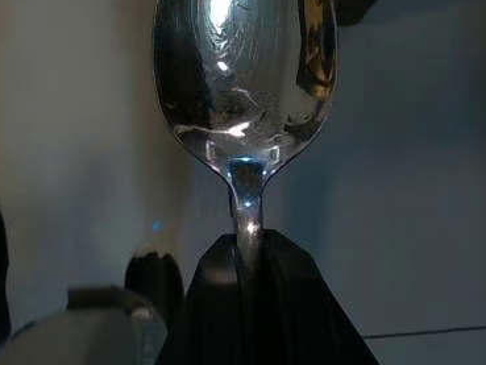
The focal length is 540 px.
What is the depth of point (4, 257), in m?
0.676
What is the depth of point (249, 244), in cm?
10.6
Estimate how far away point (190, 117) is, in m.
0.120
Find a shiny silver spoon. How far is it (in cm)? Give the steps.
Pixel: (245, 65)
Endpoints: (156, 76), (335, 76)
Span in pixels = 335 − 156 = 179 px
True span ≈ 4.0 cm
Depth = focal length × true span ÷ span in pixels = 540 × 4.0 ÷ 179 = 12.1 cm
